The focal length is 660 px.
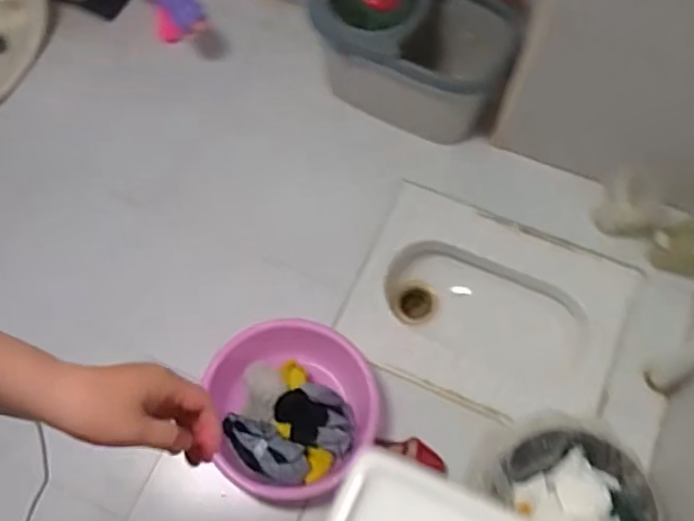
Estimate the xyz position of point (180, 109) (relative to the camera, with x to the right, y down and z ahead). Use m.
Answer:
(-0.448, -0.405, 1.766)

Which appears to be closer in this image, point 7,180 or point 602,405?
point 602,405

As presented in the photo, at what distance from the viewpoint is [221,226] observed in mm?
1827

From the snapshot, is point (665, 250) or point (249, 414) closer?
point (249, 414)

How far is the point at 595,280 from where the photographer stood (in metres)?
1.455

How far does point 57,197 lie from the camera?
1.717 m

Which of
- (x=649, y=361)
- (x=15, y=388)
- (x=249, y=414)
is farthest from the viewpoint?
(x=649, y=361)

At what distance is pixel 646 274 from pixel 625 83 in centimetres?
52.2

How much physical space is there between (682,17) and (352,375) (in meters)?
1.065

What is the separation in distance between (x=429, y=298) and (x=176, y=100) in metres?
0.858

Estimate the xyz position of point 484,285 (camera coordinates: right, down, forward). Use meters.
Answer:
(0.314, 0.057, 1.509)

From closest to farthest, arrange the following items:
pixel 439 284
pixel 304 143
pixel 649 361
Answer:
pixel 649 361
pixel 439 284
pixel 304 143

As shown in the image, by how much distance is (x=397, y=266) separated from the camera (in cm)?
154.8

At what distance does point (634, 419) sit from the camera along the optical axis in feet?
4.458

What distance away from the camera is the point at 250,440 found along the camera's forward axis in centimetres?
120.1

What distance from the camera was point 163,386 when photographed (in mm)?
447

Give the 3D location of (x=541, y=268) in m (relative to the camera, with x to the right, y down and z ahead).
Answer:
(0.436, 0.018, 1.480)

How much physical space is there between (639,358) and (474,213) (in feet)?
1.526

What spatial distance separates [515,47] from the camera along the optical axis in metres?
1.398

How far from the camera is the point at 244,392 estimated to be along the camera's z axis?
1259 millimetres

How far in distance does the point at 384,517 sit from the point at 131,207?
1.495m

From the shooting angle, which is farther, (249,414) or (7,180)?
(7,180)

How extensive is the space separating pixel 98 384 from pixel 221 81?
1378 millimetres
